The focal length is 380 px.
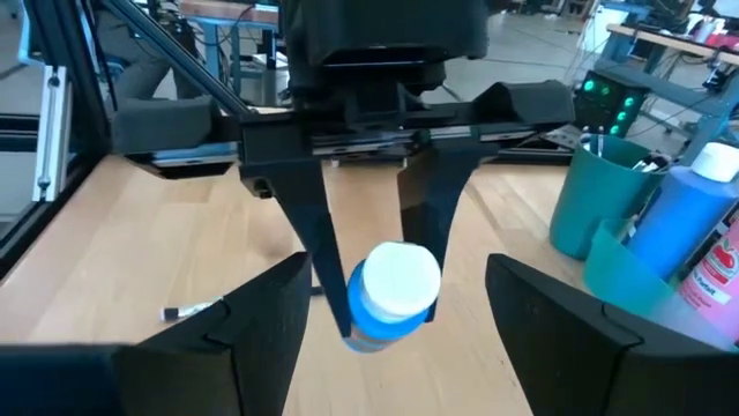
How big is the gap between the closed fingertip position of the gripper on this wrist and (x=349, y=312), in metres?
0.05

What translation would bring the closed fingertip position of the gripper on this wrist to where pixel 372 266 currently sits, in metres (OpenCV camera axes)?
(-0.009, 0.002, 0.016)

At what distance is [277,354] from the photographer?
78mm

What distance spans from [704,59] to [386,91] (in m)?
3.94

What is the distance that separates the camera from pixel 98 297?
301 millimetres

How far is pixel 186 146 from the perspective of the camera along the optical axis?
127mm

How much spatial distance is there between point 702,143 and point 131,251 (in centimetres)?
366.3

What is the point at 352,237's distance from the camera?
0.41 metres

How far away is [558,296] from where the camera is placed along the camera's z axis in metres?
0.08

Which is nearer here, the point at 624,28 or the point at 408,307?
the point at 408,307

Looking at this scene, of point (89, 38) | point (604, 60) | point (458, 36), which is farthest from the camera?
point (604, 60)

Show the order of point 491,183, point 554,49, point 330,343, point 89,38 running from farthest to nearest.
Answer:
point 554,49
point 491,183
point 89,38
point 330,343

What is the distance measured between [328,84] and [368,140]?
0.115 ft

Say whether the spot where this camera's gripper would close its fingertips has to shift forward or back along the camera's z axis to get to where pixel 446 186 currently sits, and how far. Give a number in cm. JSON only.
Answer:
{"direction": "forward", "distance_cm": 4.7}

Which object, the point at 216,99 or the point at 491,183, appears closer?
the point at 216,99

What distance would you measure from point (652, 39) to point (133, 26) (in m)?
3.74

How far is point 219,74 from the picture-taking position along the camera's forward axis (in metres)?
1.63

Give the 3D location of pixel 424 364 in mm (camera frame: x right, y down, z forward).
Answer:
(44, 123, 289)

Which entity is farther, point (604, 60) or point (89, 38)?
point (604, 60)

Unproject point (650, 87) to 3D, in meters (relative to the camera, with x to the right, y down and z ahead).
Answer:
(2.225, -0.929, 2.922)

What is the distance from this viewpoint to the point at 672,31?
298.6cm

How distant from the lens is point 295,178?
137 millimetres

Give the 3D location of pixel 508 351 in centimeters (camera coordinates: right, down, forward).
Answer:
(3.5, 3.7, 9.3)

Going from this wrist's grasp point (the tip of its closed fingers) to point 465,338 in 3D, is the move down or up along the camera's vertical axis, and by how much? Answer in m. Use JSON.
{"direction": "down", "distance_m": 0.093}

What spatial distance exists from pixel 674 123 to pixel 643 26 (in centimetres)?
85.9

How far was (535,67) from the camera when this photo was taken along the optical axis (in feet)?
14.83

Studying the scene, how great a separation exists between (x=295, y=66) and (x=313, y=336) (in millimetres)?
225
